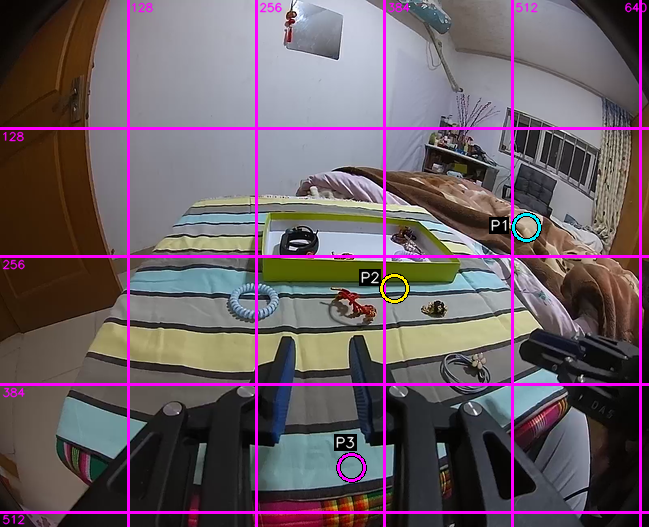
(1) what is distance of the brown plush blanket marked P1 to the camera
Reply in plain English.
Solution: The camera sees the brown plush blanket marked P1 at a depth of 30.8 in.
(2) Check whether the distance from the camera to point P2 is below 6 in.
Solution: No
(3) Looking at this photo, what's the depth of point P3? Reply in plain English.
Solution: The photo places point P3 at a depth of 5.2 in.
